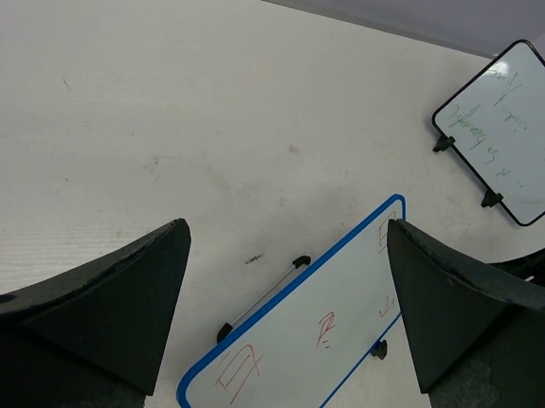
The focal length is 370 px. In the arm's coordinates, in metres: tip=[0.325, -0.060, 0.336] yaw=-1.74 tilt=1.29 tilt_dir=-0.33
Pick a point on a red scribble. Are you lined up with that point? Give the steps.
Red scribble: pixel (247, 348)
Where the gripper would land, going straight down: (163, 289)
Error right in the image: about 0.052 m
Error up in the image: about -0.054 m
Image right, in the arm's axes = (cos(yaw), sin(yaw)) = (cos(-1.74), sin(-1.74)) = (-0.168, -0.986)
Image up, in the arm's axes = (-sin(yaw), cos(yaw)) = (0.986, -0.168)
Move = error right * image right + error up * image up = 0.052 * (-0.168, -0.986) + (-0.054) * (0.986, -0.168) = (-0.062, -0.042) m
Goal = tip + move = (0.325, -0.060) + (-0.062, -0.042) = (0.263, -0.102) m
Distance to move = sqrt((-0.062)^2 + (-0.042)^2) = 0.075 m
Lined up (within 0.02 m)? 0.075 >= 0.02, so no
